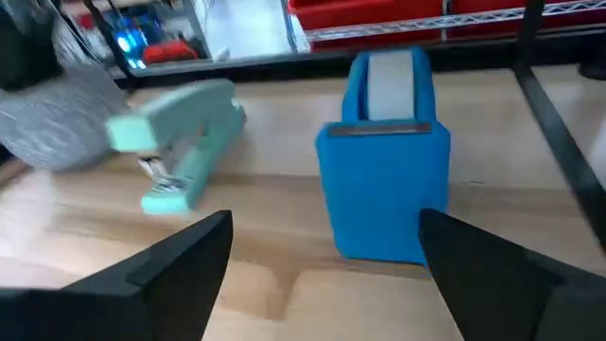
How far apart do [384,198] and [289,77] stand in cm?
23.7

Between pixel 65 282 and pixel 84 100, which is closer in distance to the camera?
pixel 65 282

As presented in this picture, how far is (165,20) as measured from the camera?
9.173 feet

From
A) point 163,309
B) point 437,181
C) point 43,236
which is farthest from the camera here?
point 43,236

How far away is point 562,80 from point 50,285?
1.143 ft

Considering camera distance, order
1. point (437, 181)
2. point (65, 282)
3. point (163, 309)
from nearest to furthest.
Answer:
1. point (163, 309)
2. point (437, 181)
3. point (65, 282)

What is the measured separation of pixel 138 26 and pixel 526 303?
11.067ft

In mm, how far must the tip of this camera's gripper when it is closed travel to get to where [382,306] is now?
43

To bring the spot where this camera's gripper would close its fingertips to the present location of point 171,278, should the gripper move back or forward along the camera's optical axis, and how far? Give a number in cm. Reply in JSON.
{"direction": "back", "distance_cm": 4.5}

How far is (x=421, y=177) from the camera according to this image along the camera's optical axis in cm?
10.5

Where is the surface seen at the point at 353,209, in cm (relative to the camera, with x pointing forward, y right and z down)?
(11.9, 2.0, 1.5)

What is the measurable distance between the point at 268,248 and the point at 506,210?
0.12m

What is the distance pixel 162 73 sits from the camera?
0.37 m

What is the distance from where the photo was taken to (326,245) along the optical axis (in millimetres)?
150

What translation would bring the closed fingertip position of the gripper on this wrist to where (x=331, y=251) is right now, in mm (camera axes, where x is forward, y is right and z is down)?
(38, 3, 20)

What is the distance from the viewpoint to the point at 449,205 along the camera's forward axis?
0.503 ft

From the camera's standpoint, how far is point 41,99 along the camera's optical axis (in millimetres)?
219

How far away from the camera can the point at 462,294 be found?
0.08 metres

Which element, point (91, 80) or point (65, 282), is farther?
point (91, 80)

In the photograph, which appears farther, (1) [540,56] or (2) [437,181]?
(1) [540,56]

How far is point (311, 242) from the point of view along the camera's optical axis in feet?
0.50

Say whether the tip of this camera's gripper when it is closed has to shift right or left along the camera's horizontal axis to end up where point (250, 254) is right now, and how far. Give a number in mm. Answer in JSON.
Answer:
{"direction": "left", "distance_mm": 37}

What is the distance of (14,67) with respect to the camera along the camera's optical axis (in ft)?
0.70

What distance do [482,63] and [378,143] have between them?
21.0 centimetres

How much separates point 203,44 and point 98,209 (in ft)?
10.01

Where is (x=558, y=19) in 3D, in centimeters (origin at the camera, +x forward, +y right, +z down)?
(23.3, 19.6, -11.6)

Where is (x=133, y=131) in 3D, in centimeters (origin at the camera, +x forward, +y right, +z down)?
(16.4, -9.0, -2.1)
